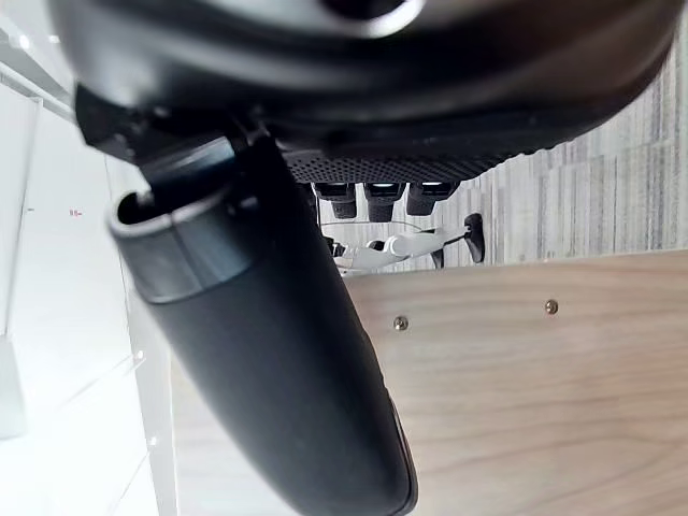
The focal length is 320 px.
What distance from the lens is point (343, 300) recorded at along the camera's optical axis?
0.069m

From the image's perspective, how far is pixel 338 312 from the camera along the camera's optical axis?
6.6 cm

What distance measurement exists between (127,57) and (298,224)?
3.4 centimetres

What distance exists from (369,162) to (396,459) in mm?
71

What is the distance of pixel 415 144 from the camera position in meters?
0.057

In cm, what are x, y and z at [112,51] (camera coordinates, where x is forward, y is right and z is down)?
(4.3, -3.2, -2.8)

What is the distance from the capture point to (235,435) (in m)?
0.067

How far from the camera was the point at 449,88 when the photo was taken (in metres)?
0.045

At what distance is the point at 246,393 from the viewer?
61 mm

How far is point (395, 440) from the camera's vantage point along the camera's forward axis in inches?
3.14

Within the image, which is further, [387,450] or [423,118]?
[387,450]

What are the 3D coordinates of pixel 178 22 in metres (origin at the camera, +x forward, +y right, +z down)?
(0.041, -0.022, -0.030)

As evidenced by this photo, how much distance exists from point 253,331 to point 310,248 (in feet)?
0.060

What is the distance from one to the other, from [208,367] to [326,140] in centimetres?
4.6

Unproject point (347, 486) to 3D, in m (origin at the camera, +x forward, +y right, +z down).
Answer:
(0.073, -0.001, 0.051)

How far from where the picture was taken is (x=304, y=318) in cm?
6.1

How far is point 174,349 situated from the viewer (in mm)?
59

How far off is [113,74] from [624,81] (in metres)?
0.072

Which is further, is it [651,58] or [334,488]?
[334,488]

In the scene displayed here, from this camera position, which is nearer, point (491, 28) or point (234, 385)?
point (491, 28)
